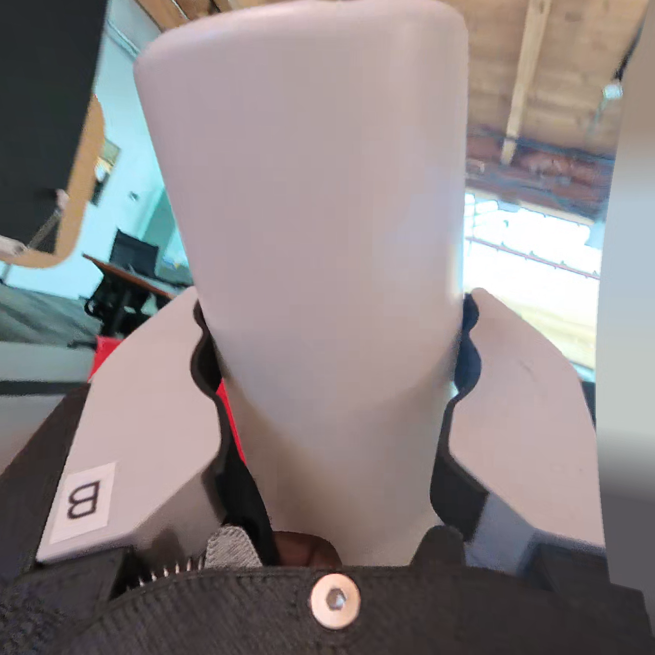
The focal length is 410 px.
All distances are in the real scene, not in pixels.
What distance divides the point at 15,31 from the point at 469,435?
1.932 feet

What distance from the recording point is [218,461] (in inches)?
2.83

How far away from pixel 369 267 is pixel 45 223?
52.2 cm

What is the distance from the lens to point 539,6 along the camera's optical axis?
2.45 metres

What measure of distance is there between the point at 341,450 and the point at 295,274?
46 millimetres

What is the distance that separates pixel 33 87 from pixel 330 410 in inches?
21.61

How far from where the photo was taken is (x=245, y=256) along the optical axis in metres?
0.08

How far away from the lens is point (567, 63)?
3.01 meters

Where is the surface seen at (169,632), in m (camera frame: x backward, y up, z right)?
(-0.048, -0.035, -0.018)

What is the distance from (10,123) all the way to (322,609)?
558 millimetres

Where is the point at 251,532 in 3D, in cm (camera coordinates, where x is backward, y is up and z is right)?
(-9.0, -4.4, -1.6)

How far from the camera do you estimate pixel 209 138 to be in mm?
74

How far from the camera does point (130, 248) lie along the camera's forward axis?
3179mm

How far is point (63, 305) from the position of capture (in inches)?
185.14

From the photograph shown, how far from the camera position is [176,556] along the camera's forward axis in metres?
0.07

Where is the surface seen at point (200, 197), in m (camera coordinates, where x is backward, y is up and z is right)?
(-0.081, 0.026, -0.025)

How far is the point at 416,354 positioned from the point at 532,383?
0.03m

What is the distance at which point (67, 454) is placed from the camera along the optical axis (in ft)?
0.24
